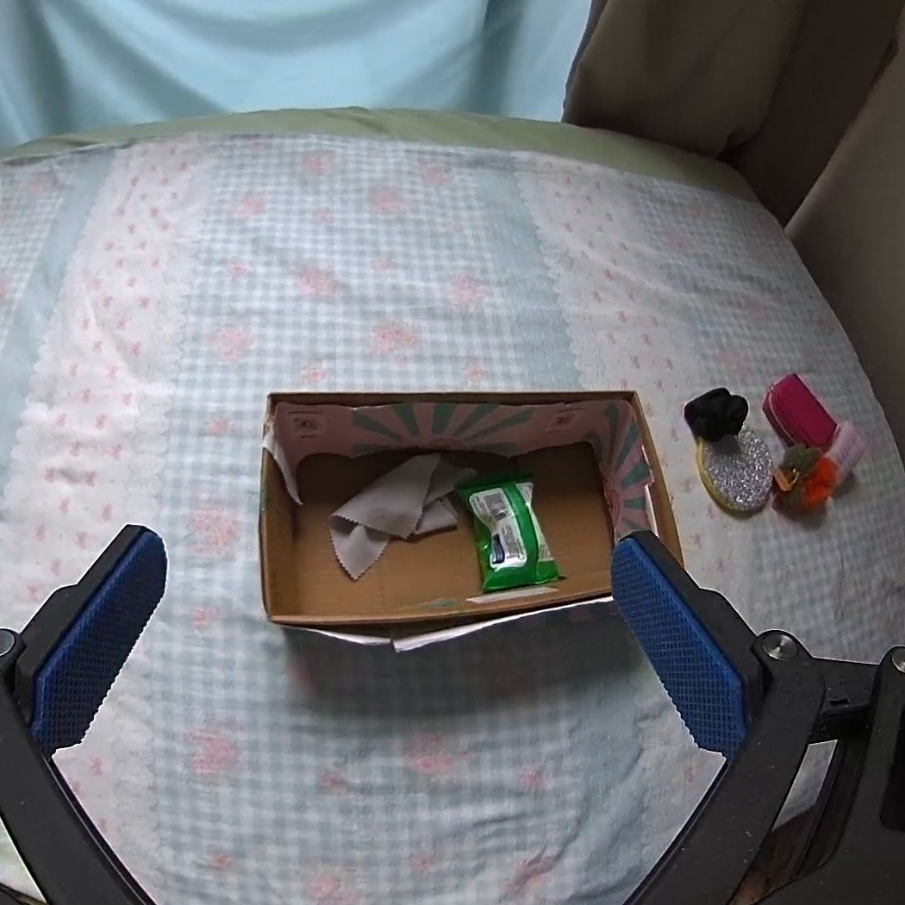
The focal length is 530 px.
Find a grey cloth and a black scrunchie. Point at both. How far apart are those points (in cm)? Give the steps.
Grey cloth: pixel (383, 514), depth ≈ 43.8 cm
Black scrunchie: pixel (716, 412), depth ≈ 48.0 cm
Gap in the image plane ≈ 35.5 cm
Depth gap = 48.0 - 43.8 = 4.2 cm
Straight-line distance = sqrt(gap in the image plane^2 + depth gap^2) = sqrt(35.5^2 + 4.2^2) = 35.7 cm
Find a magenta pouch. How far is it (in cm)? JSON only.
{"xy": [798, 410], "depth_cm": 50.6}
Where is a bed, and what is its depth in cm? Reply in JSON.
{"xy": [305, 285], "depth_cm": 57.8}
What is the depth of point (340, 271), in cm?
59.1
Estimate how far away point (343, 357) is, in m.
0.536
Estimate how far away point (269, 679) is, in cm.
37.6
